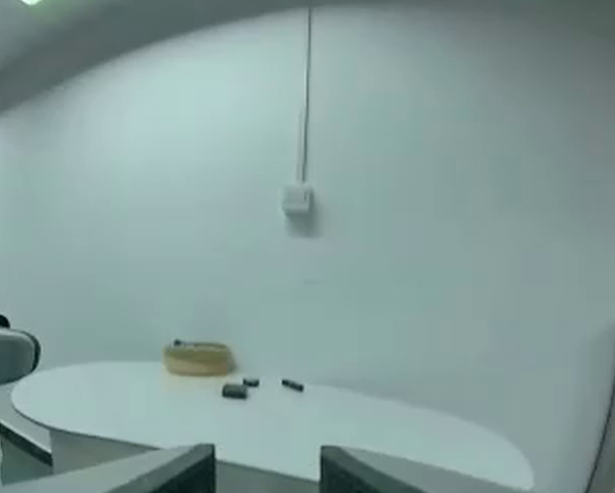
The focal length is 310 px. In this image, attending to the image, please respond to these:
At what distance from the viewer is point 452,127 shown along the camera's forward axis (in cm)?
97.5

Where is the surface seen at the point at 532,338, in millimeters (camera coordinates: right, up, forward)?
(690, -254, 825)

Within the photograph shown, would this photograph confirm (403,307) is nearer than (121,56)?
Yes

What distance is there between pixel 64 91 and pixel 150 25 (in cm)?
62.0

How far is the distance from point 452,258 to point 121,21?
6.532 ft

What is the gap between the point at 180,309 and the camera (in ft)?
3.351

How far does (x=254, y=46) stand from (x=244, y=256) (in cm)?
86.6

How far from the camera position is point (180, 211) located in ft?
3.569

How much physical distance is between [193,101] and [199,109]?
0.056 meters

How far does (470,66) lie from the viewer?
1.000 metres

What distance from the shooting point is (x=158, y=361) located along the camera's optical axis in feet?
3.287

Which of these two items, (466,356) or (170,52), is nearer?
(466,356)

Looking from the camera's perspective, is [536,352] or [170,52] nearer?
[536,352]

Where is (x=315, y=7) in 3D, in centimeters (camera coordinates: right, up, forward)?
(5.9, 98.6, 114.8)

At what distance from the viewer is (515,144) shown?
0.932 metres

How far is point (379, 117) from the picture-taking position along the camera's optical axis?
1022 mm

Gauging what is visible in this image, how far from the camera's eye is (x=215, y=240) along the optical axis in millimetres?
1043

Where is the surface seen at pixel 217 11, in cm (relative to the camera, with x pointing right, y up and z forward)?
(-37.3, 109.6, 123.8)

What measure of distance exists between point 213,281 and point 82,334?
0.702m

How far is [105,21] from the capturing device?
1.411m

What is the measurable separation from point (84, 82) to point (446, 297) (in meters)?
1.954
